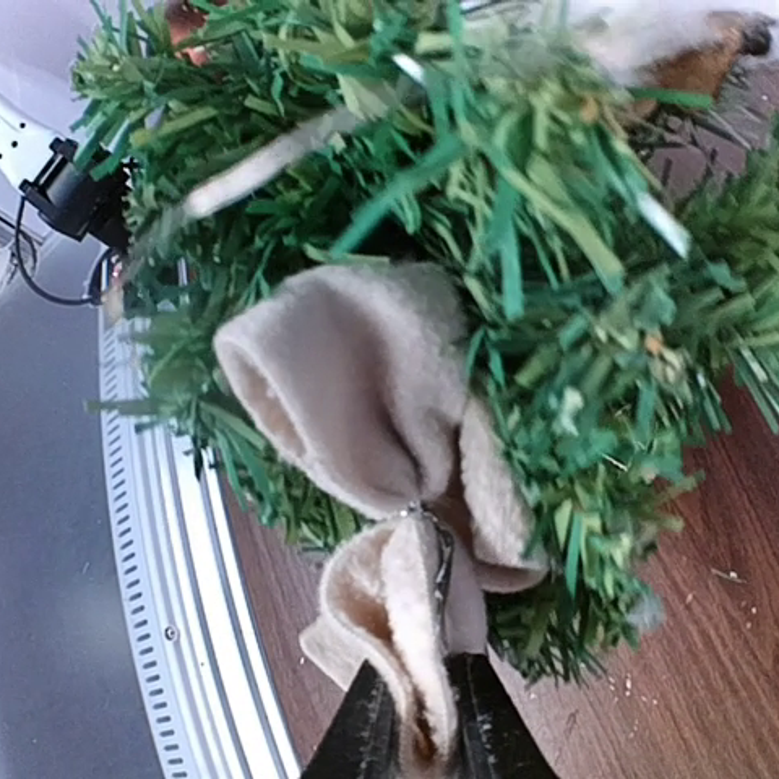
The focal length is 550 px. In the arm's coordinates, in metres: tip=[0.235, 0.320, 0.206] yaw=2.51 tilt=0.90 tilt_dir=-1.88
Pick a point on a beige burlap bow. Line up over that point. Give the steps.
Beige burlap bow: at (344, 365)
Going straight down, the gripper lands at: (424, 680)
Error right in the image ~ 0.003 m
Error up in the image ~ 0.048 m
Image right, in the arm's axes = (cos(yaw), sin(yaw)) = (cos(2.51), sin(2.51)) = (-0.807, 0.590)
Image up, in the arm's axes = (-sin(yaw), cos(yaw)) = (-0.590, -0.807)
Move = error right * image right + error up * image up = 0.003 * (-0.807, 0.590) + 0.048 * (-0.590, -0.807) = (-0.031, -0.037) m
Goal = tip + move = (0.235, 0.320) + (-0.031, -0.037) = (0.204, 0.283) m
Length of the move = sqrt((-0.031)**2 + (-0.037)**2) = 0.048 m
Lined up before the move (within 0.02 m)? 0.048 >= 0.02, so no
